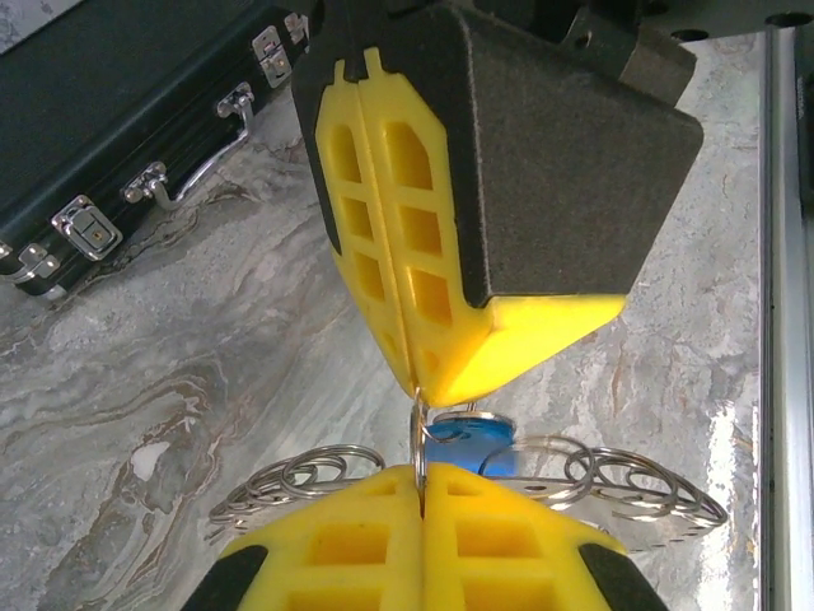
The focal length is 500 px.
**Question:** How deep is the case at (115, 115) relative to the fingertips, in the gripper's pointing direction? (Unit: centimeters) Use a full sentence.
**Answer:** The remaining forward travel before the fingers are even with the case at (115, 115) is 28.1 cm.

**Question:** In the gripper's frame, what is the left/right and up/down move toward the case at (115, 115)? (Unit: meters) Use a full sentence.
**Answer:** To line the gripper up with the case at (115, 115) in its own frame, it should move 0.203 m to the left and 0.045 m up.

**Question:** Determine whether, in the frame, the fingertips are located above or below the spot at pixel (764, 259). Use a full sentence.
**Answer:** The fingertips appear below the spot at pixel (764, 259) in the frame.

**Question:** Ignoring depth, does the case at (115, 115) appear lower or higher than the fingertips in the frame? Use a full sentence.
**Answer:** The case at (115, 115) is higher in the frame.

